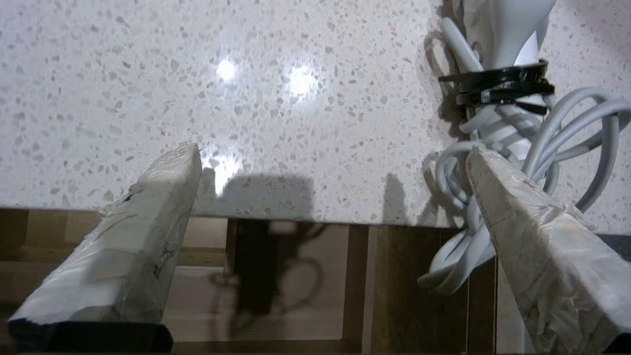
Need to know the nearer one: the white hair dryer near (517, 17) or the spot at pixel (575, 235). Measured from the camera, the closer of the white hair dryer near (517, 17) and the spot at pixel (575, 235) is the spot at pixel (575, 235).
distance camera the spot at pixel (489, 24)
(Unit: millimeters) In this image, the depth of the spot at pixel (489, 24) is roughly 190 millimeters.
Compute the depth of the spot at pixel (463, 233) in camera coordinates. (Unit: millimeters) The distance between the lens and the spot at pixel (463, 233) is 218 millimeters.
